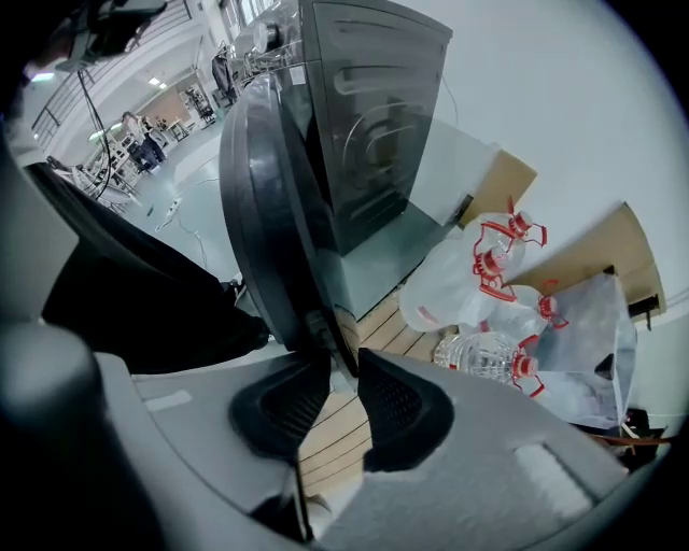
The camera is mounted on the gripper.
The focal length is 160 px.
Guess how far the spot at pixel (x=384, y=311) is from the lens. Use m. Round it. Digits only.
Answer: 0.75
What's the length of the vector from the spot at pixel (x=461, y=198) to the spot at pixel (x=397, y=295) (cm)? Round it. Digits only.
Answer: 57
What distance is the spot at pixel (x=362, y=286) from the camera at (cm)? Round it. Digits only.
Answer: 73
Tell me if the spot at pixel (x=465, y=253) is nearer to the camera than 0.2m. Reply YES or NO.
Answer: NO
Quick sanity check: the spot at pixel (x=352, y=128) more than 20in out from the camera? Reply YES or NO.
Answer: NO
